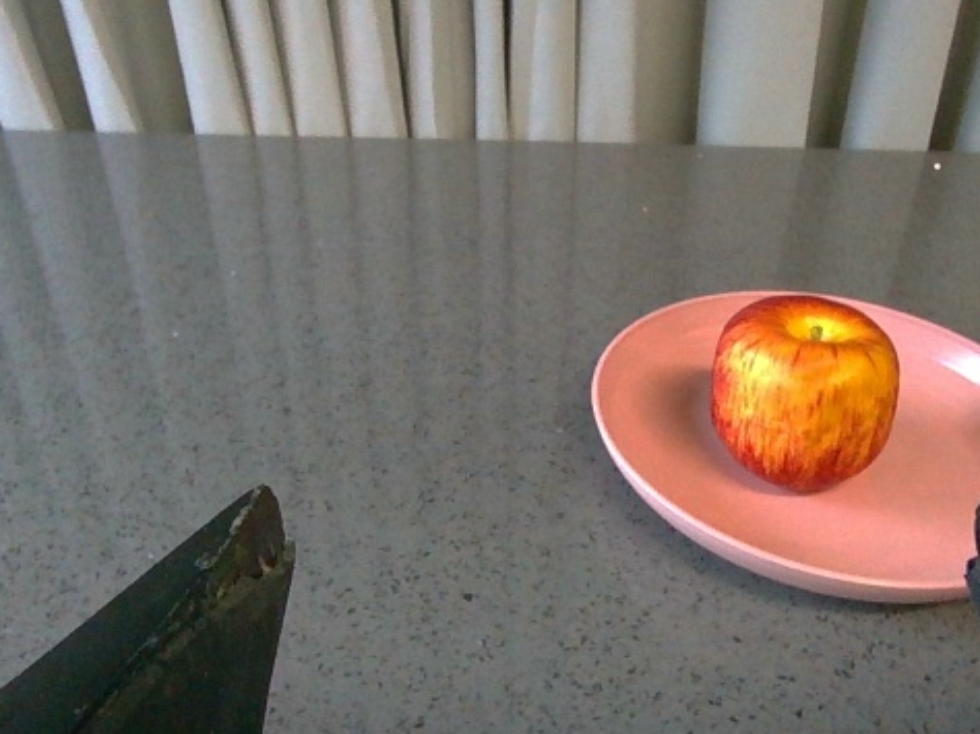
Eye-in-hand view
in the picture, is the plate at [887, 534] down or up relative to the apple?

Down

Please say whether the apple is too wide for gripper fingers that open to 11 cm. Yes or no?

No

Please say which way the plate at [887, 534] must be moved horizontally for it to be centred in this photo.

Left

